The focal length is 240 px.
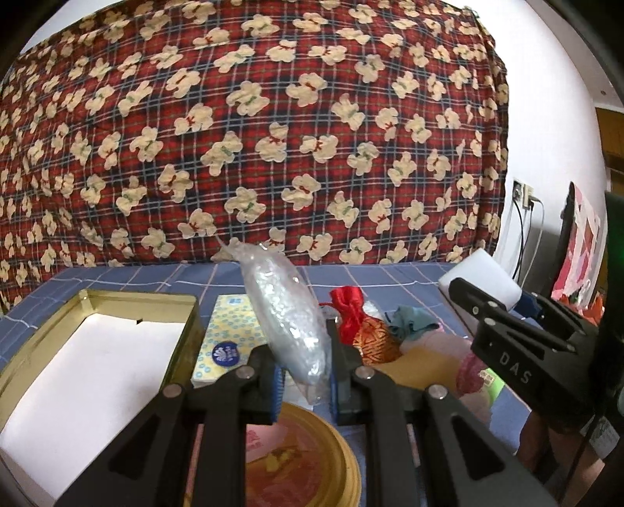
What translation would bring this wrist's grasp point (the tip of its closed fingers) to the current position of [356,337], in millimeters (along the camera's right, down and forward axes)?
(48, 31, 81)

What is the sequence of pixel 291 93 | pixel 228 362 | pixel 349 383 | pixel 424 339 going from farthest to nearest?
pixel 291 93 > pixel 424 339 > pixel 228 362 > pixel 349 383

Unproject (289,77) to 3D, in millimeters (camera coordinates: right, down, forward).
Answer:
(-28, -347, 334)

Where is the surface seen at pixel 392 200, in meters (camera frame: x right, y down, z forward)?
(0.194, -0.148, 0.491)

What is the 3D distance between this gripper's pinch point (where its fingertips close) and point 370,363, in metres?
0.100

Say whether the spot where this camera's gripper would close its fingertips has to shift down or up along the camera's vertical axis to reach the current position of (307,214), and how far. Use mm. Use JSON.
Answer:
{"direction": "up", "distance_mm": 137}

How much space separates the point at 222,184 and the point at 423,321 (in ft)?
1.267

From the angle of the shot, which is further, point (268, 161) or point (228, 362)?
point (268, 161)

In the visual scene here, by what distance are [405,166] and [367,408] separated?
523 millimetres

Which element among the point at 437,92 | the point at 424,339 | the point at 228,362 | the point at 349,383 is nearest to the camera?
the point at 349,383

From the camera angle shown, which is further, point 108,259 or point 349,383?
point 108,259

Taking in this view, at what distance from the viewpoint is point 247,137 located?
370 millimetres

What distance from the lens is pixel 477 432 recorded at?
4.3 centimetres

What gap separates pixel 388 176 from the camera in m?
0.471

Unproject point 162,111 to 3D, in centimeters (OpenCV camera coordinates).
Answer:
(-26.2, -28.5, 31.2)

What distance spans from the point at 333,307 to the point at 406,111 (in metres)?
0.462

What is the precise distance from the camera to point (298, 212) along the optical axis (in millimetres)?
457

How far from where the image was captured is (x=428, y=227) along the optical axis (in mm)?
525

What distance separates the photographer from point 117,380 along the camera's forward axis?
0.158m

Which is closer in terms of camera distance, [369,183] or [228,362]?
[228,362]

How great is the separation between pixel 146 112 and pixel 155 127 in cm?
4.1

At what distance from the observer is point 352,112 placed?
394 mm

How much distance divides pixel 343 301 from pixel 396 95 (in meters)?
0.463

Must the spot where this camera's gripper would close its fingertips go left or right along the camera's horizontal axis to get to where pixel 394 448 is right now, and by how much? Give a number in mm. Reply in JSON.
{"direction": "right", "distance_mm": 22}

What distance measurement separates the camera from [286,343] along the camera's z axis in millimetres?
80

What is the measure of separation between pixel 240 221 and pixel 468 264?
38.6 cm

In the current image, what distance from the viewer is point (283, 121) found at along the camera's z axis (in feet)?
1.223
